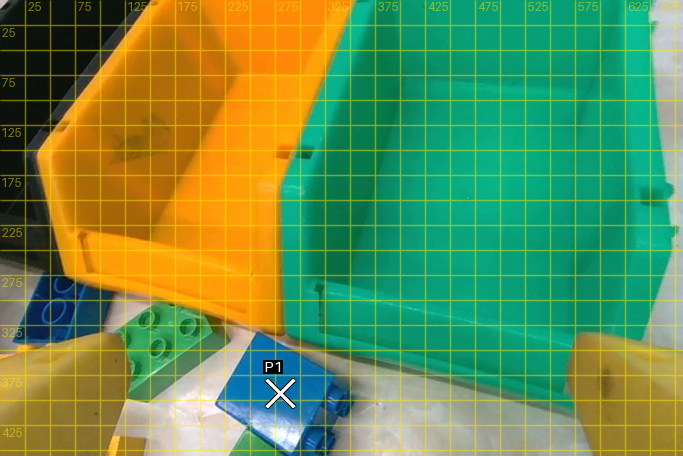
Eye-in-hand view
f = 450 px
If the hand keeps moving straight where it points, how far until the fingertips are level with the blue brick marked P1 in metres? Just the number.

0.051

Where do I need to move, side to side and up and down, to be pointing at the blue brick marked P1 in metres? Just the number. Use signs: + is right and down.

(-0.026, 0.073)

